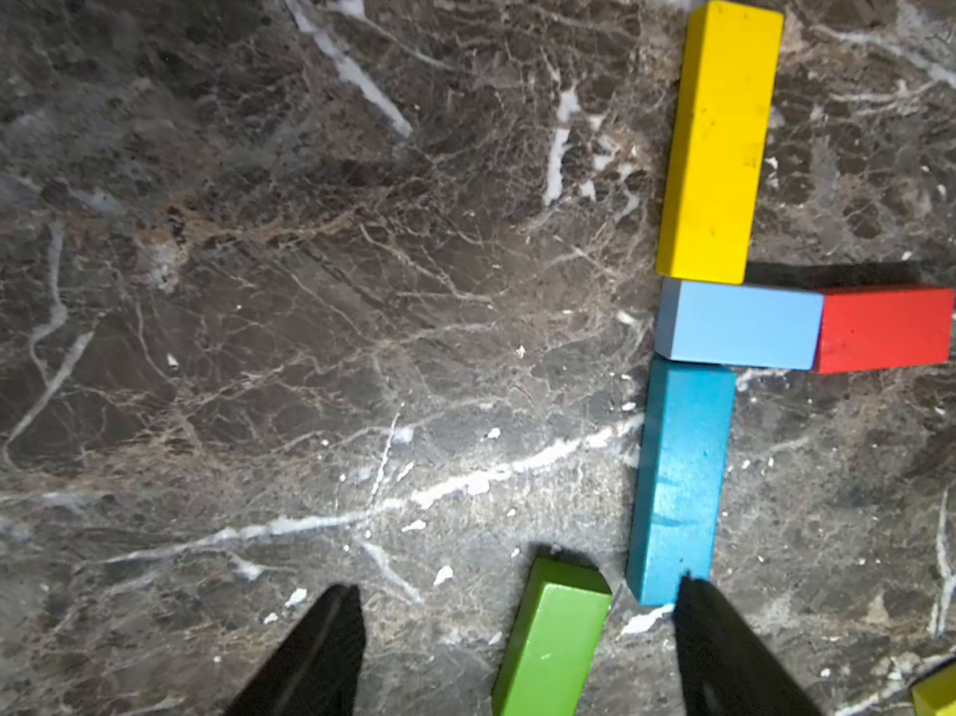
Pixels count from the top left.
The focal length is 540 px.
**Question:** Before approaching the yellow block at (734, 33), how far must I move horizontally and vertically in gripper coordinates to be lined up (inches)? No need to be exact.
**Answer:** Right: 3 in / up: 3 in.

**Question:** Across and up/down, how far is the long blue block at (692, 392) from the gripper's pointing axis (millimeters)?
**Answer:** Right: 67 mm / down: 30 mm.

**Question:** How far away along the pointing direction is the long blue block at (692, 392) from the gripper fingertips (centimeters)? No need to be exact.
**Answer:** Approx. 10 cm.

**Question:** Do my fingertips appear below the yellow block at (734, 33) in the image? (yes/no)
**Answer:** Yes.

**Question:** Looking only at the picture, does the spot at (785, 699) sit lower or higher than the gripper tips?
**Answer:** Lower.

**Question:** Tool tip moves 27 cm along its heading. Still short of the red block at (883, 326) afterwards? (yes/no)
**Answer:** No.

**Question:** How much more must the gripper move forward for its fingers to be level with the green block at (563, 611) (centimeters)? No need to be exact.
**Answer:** Approx. 7 cm.

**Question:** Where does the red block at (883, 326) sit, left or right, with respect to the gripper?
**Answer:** Right.

